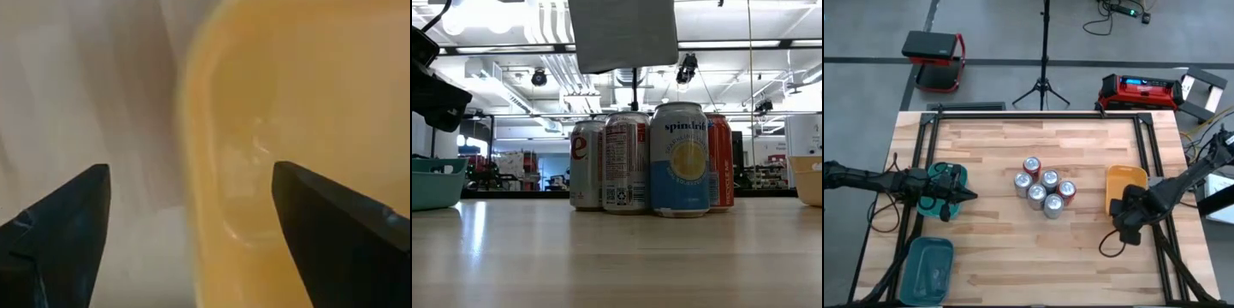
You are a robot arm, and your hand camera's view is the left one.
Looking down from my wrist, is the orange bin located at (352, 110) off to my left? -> no
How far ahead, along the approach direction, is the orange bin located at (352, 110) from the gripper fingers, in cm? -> 7.5 centimetres
